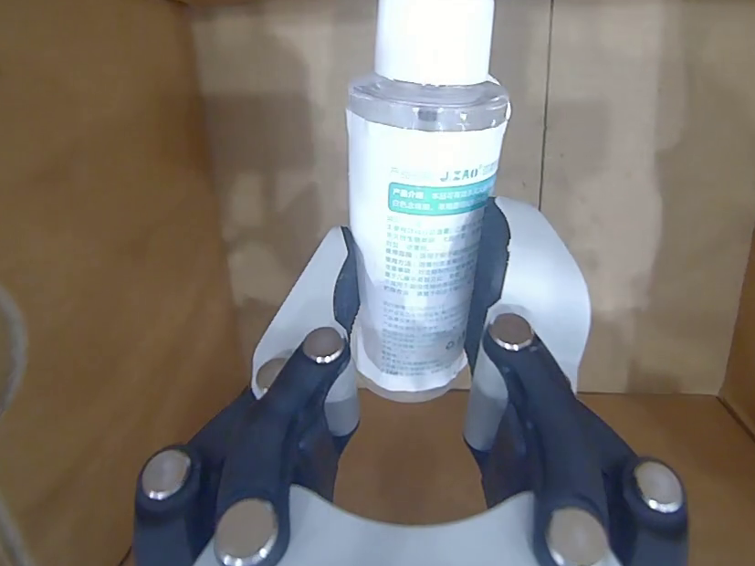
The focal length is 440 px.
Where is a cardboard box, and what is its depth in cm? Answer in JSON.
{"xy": [35, 183], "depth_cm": 13.6}
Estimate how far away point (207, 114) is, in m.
0.229
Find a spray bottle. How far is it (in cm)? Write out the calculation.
Location: (425, 200)
Endpoints: (349, 97), (505, 125)
Size in the image = √((505 - 349)² + (125 - 97)²) = 158 px
Physical size ≈ 3.8 cm
Distance from the camera = focal length · physical size / size in the image = 440 · 3.8 / 158 = 10.6 cm
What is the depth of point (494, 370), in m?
0.084
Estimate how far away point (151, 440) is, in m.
0.186
